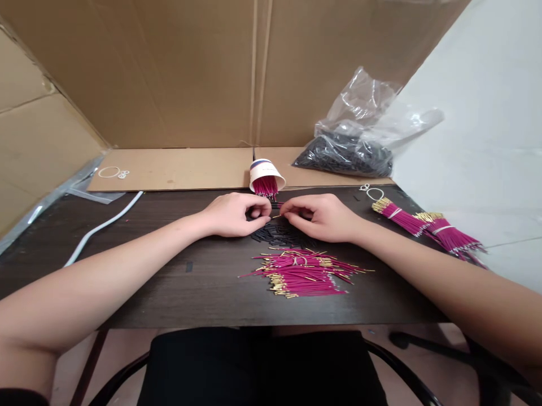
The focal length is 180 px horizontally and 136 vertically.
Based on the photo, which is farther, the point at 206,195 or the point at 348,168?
the point at 348,168

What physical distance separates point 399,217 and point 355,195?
10.0cm

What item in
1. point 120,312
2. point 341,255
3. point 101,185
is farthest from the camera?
point 101,185

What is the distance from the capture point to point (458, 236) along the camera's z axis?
339 millimetres

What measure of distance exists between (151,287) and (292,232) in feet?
0.810

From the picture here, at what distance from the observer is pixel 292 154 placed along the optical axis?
1.673 ft

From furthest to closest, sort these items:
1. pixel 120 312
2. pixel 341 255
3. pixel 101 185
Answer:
pixel 101 185
pixel 341 255
pixel 120 312

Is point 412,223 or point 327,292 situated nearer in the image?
point 327,292

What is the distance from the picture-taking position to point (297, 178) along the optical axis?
0.449 metres

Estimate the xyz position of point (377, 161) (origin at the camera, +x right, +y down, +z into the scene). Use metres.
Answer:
(0.223, -0.116, 0.412)

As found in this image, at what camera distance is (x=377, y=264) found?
312mm

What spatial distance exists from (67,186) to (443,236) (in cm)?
76.7

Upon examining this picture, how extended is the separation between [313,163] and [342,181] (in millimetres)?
90

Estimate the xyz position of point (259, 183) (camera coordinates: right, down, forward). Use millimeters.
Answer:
(-26, -55, 395)

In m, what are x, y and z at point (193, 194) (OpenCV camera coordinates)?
(-0.171, -0.026, 0.379)

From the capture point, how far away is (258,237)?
1.050 feet

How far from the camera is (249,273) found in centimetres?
27.3

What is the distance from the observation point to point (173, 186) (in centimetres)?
37.7

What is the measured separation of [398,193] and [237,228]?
40.7cm

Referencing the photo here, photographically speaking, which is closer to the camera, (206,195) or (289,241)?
(289,241)

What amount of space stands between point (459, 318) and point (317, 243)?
19.4 cm

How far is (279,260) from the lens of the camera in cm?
28.0

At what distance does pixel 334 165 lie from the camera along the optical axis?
16.97 inches
